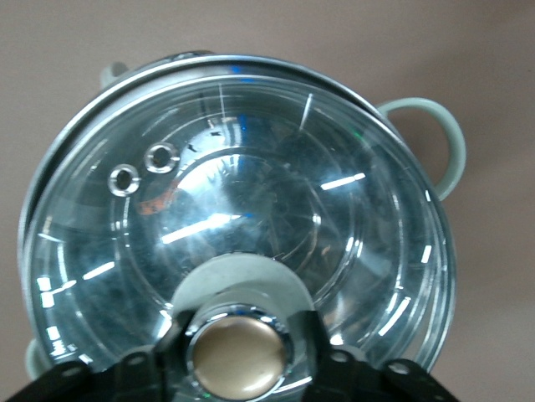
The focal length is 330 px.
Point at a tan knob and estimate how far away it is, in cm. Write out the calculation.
Pixel: (236, 355)
Endpoints: (191, 358), (285, 358)
Size in the image = 285 - 191 = 94 px
Actual size ≈ 3.8 cm
Depth = focal length · actual size / size in the image = 330 · 3.8 / 94 = 13.3 cm
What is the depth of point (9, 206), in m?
0.299
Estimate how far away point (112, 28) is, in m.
0.268
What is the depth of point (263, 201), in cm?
19.2
